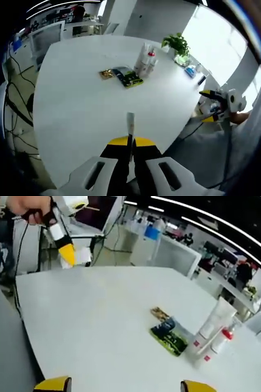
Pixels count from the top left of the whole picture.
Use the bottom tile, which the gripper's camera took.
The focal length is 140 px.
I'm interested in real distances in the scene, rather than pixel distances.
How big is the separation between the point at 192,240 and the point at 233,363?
18.017 feet

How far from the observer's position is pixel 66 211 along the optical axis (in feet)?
0.819

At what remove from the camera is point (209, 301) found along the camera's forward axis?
88.8 centimetres

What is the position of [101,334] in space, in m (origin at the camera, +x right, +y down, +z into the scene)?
(-0.070, 0.096, 0.334)

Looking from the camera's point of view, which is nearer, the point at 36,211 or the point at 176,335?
the point at 36,211

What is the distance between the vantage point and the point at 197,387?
77 millimetres

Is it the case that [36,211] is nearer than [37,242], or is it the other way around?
[36,211]

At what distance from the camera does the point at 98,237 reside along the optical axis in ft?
2.397

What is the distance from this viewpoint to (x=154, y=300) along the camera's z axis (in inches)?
22.66

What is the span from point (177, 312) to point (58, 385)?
542 millimetres

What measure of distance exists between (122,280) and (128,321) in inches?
10.55

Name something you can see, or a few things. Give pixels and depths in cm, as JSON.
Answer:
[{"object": "red cap", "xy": [227, 334], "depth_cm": 30.3}, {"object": "tall white tube", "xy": [211, 316], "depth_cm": 34.0}, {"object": "white table", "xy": [101, 348], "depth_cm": 29.6}]

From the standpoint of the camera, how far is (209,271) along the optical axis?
87.30 inches

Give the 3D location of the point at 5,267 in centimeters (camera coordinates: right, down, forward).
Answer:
(-127.4, -34.2, 105.8)

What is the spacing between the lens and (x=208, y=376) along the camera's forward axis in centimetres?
31.8

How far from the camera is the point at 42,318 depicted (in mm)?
305

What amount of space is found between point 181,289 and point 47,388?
2.718ft

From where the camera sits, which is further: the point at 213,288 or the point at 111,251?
the point at 111,251
